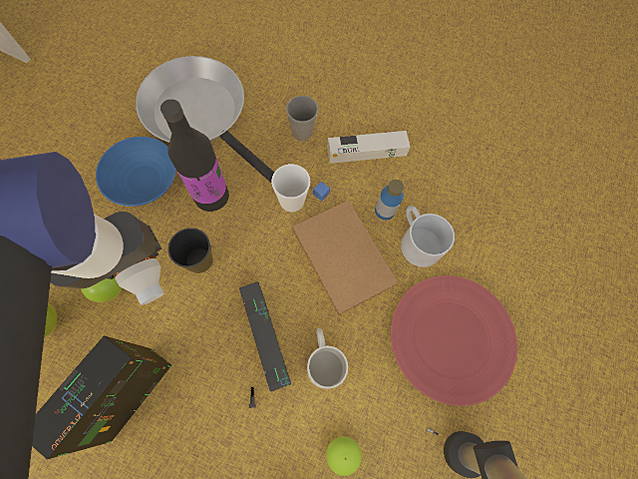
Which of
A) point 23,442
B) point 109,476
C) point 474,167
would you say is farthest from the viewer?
point 474,167

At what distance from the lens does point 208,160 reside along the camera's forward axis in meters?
0.731

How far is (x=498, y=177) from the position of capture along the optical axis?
0.949 metres

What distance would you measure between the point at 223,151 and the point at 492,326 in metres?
0.684

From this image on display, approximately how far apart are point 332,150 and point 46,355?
69.3 cm

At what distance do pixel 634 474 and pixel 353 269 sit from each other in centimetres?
62.4

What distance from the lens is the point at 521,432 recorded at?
76.8 centimetres

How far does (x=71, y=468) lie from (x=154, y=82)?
800 mm

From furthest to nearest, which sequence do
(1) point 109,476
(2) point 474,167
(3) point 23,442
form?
(2) point 474,167, (1) point 109,476, (3) point 23,442

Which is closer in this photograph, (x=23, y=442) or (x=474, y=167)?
(x=23, y=442)

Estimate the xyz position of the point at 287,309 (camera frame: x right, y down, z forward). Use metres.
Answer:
(-0.062, 0.140, 0.828)

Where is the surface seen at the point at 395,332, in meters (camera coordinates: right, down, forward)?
(0.148, 0.180, 0.806)

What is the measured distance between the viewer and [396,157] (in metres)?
0.957

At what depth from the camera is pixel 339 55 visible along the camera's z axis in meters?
1.051

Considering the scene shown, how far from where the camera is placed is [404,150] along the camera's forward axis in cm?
93.2

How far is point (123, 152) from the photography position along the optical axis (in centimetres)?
90.3

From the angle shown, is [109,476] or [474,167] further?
[474,167]

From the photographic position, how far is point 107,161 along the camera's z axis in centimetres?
88.5

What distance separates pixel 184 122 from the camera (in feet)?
2.133

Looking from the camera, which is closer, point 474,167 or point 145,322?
point 145,322

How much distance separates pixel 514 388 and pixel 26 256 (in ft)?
2.697

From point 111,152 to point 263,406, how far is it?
2.006 feet

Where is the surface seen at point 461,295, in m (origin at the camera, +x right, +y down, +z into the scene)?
(0.287, 0.114, 0.842)
